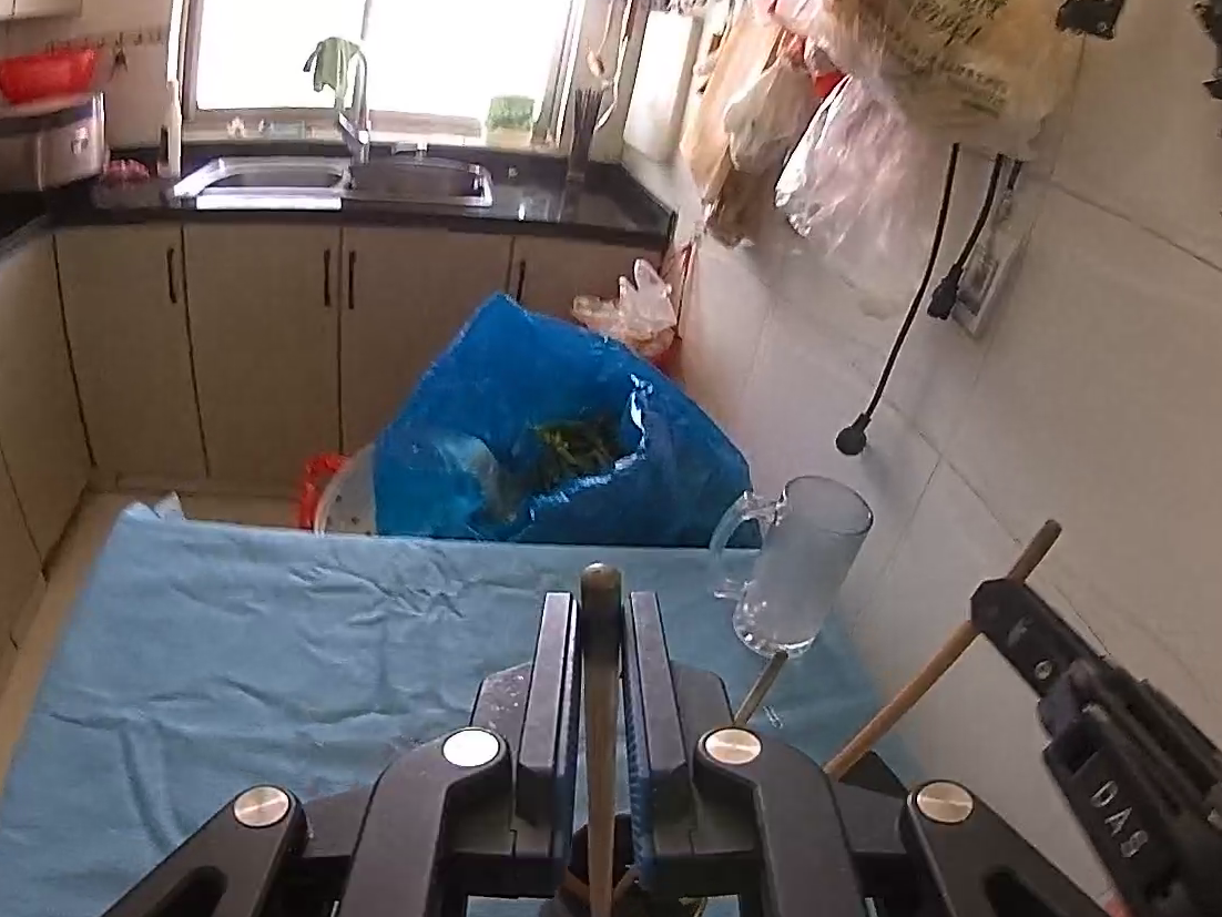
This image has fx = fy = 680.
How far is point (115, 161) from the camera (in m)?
1.413
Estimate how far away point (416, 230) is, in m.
1.348
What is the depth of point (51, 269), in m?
1.140
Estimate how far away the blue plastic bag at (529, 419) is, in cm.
85.4
